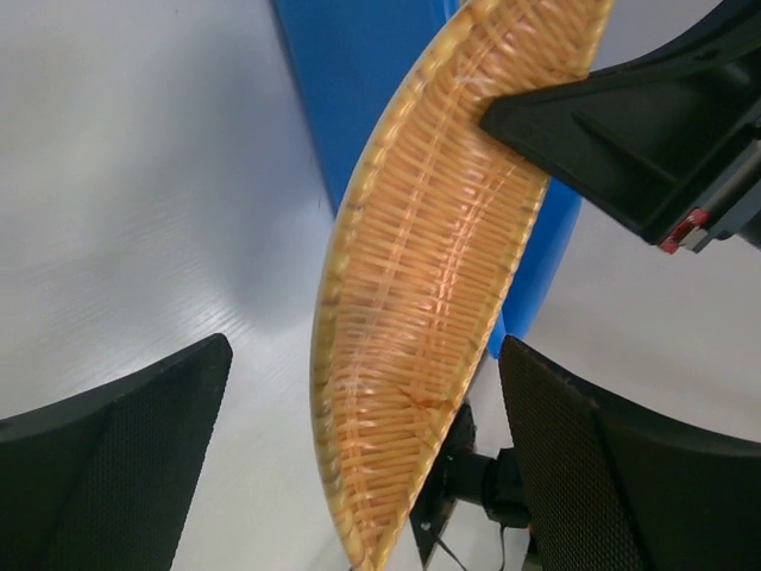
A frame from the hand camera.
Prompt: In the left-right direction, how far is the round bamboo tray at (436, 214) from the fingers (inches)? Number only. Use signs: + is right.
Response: 1.1

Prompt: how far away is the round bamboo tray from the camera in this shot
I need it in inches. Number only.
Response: 7.5

